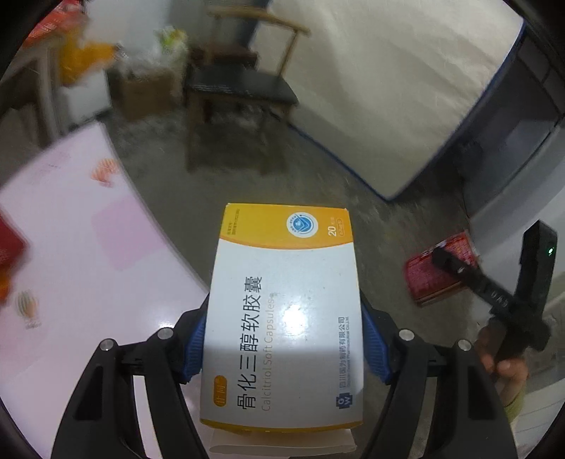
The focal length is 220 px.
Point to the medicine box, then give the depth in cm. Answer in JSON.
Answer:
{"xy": [286, 318], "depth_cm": 8.9}

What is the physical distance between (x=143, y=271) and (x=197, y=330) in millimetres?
146

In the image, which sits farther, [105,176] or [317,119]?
[317,119]

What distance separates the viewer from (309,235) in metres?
0.110

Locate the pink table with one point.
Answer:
(71, 247)

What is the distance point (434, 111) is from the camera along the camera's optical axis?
764 millimetres

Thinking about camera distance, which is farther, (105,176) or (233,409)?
(105,176)

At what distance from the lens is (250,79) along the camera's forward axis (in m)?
0.672

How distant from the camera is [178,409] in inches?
1.62

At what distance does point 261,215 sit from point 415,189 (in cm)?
185.0

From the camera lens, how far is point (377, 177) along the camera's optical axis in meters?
1.180

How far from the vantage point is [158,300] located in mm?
176

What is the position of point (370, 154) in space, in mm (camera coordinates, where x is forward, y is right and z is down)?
(1121, 515, -484)

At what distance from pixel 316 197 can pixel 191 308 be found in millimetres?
914

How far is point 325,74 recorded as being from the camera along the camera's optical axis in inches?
38.48

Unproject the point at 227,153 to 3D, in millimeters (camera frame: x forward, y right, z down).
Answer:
(990, -268, -416)

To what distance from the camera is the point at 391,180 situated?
3.712 ft

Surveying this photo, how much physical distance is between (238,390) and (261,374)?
0.48 inches
